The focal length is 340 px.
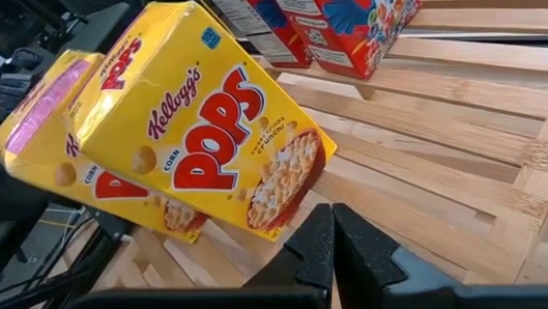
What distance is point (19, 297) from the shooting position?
1.758ft

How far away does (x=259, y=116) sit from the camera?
159 mm

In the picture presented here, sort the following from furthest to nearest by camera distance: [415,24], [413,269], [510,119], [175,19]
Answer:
[415,24] → [510,119] → [175,19] → [413,269]

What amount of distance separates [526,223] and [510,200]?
1.1cm

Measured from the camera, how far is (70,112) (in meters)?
0.14

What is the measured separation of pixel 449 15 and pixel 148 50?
18.2 cm

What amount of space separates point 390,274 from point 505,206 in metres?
0.11

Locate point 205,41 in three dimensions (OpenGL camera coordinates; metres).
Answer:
(-0.026, 0.043, -0.131)

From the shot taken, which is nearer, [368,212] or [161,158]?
[161,158]

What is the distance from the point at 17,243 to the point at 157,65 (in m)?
0.95

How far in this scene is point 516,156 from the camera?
14.1 cm

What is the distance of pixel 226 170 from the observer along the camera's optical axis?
0.16 meters

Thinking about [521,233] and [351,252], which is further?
[521,233]

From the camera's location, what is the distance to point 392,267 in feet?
0.21

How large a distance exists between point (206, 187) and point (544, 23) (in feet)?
0.62

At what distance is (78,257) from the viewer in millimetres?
643

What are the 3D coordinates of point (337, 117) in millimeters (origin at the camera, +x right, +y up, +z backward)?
(41, 24, -216)

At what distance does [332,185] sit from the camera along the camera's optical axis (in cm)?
19.2

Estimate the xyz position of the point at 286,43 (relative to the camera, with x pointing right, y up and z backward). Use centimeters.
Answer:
(0.9, 7.8, -23.6)

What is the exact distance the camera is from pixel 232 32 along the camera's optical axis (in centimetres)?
25.0

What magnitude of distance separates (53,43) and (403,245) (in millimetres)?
1314

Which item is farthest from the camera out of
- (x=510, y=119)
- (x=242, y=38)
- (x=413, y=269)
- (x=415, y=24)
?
(x=242, y=38)

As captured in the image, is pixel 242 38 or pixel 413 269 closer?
pixel 413 269
